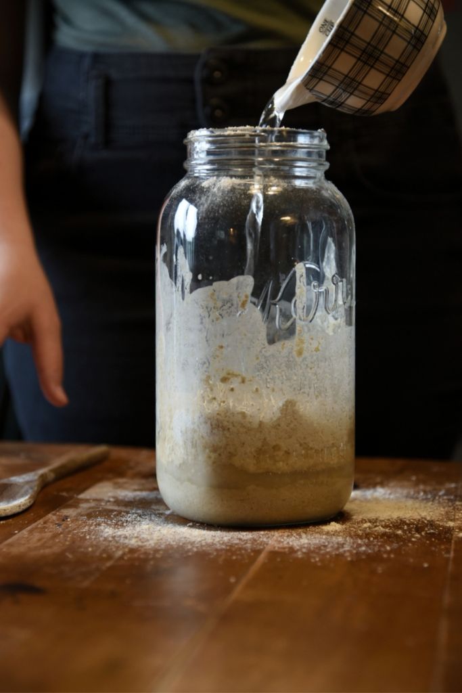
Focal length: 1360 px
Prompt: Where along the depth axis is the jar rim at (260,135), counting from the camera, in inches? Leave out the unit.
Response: 31.4

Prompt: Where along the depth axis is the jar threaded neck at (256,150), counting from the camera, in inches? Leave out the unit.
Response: 31.5

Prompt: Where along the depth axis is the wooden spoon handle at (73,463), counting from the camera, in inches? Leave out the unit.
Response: 37.2

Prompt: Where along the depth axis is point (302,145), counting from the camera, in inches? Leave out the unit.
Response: 31.8

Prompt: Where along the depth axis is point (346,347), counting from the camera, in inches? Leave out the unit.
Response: 32.5

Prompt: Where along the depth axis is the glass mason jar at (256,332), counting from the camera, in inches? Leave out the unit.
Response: 31.3

